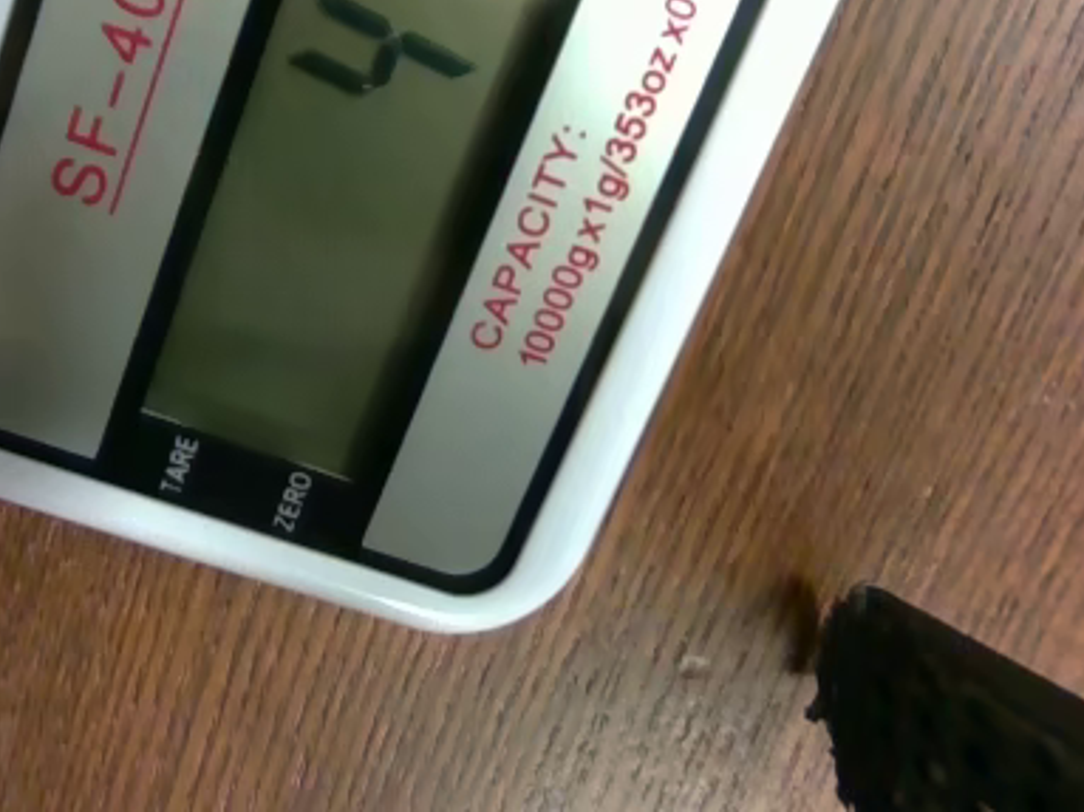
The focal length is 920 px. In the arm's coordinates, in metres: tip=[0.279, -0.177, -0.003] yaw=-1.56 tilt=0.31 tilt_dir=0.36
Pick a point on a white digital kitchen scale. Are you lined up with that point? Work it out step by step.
White digital kitchen scale: pixel (140, 142)
Going straight down, the gripper lands at: (407, 597)
Offset right in the image ≈ -0.019 m
Offset up in the image ≈ 0.049 m
Image right, in the arm's axes = (cos(yaw), sin(yaw)) = (cos(-1.56), sin(-1.56)) = (0.011, -1.000)
Image up, in the arm's axes = (-sin(yaw), cos(yaw)) = (1.000, 0.011)
Move = offset right × image right + offset up × image up = -0.019 × (0.011, -1.000) + 0.049 × (1.000, 0.011) = (0.049, 0.020) m
New position = tip + move = (0.279, -0.177) + (0.049, 0.020) = (0.328, -0.157) m
Length of the move = √(0.049² + 0.020²) = 0.053 m
Lined up (within 0.02 m)? 0.053 ≥ 0.02, so no
